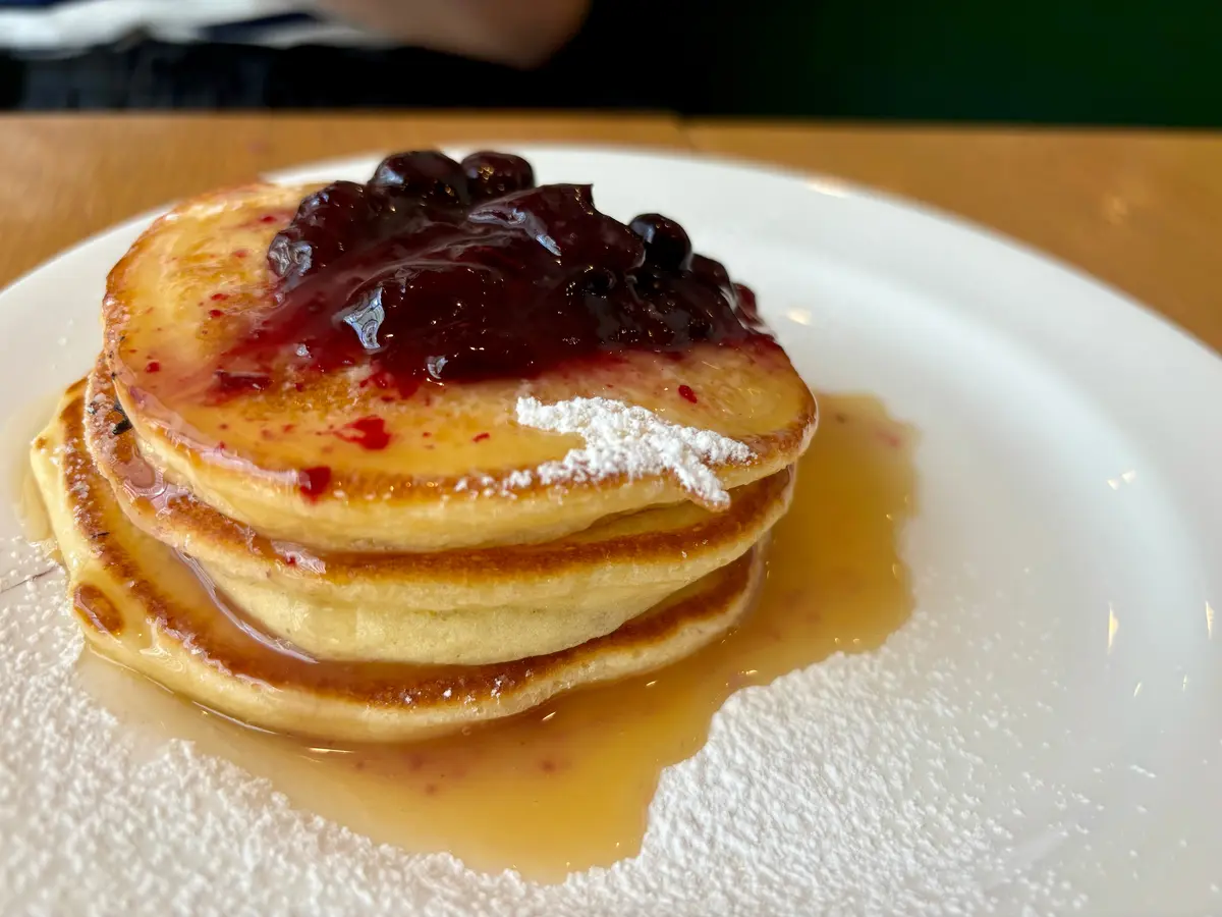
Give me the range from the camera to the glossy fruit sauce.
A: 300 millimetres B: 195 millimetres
B
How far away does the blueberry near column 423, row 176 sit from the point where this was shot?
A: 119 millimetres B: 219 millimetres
B
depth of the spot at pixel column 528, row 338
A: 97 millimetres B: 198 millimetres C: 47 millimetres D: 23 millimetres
B
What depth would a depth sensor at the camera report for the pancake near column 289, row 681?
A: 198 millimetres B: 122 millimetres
A
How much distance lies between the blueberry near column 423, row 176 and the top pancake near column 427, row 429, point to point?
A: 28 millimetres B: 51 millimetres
B
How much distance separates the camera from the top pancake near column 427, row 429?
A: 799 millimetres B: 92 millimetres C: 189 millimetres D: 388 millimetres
C
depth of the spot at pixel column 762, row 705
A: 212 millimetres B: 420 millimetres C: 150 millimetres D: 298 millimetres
A
